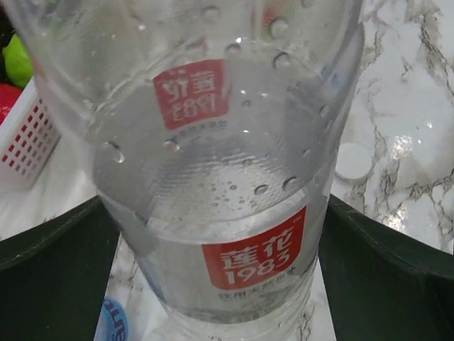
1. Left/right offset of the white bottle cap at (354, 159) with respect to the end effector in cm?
Right: 12.6 cm.
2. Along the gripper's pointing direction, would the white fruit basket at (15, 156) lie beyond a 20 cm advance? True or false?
False.
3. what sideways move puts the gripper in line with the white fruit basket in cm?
Left: 19.2 cm.
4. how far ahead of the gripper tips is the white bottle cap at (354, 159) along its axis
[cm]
14.2 cm.
